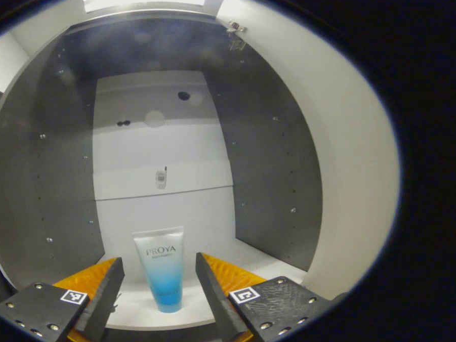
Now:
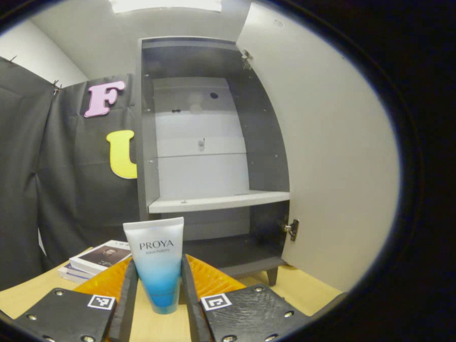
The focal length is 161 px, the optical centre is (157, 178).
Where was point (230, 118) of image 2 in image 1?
[207, 130]
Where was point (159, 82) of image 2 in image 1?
[104, 82]
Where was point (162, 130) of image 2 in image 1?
[102, 156]
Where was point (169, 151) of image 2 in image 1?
[112, 189]
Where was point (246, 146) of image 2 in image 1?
[233, 175]
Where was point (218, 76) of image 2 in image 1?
[191, 68]
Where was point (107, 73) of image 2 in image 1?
hidden
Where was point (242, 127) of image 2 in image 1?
[227, 145]
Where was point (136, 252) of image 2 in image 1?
moved
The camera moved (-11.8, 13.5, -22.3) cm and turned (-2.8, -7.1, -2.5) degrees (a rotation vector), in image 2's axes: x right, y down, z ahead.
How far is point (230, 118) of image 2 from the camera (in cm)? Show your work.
In image 1: (207, 130)
Lens distortion: too large to triangulate
Depth ≈ 63.4 cm
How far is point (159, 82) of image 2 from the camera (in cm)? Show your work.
In image 1: (104, 82)
Lens distortion: too large to triangulate
Depth ≈ 68.9 cm
